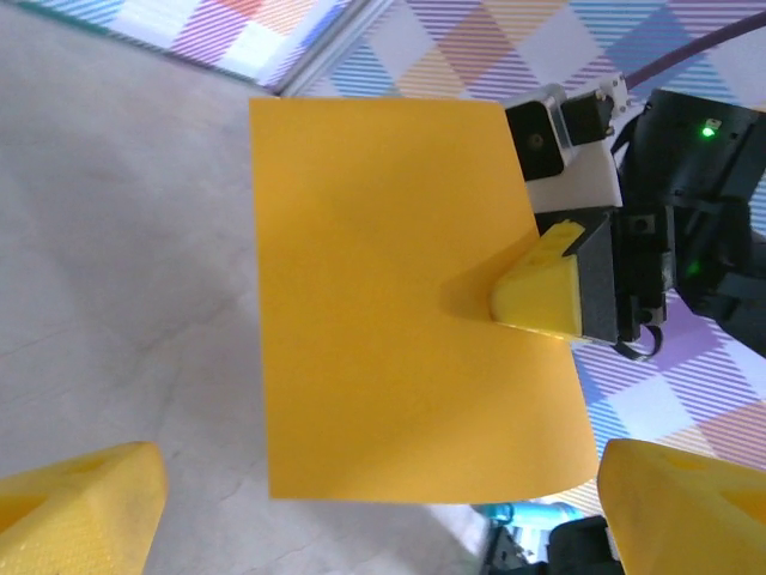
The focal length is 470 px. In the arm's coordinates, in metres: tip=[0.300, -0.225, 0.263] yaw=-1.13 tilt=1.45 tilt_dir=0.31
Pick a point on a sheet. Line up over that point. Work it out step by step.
Sheet: pixel (383, 300)
Spot straight below the gripper: below the picture
Gap right in the picture ≈ 0.026 m
Gap up in the picture ≈ 0.098 m
Picture right, in the arm's axes = (cos(yaw), sin(yaw)) = (cos(-1.13), sin(-1.13)) = (0.427, -0.904)
Picture up, in the arm's axes = (-sin(yaw), cos(yaw)) = (0.904, 0.427)
Move = gap right * picture right + gap up * picture up = 0.026 * (0.427, -0.904) + 0.098 * (0.904, 0.427) = (0.100, 0.018) m
New position = tip + move = (0.300, -0.225) + (0.100, 0.018) = (0.400, -0.207) m
Length of the move = sqrt(0.100^2 + 0.018^2) = 0.102 m
Lined up already (within 0.02 m)? 0.102 >= 0.02, so no
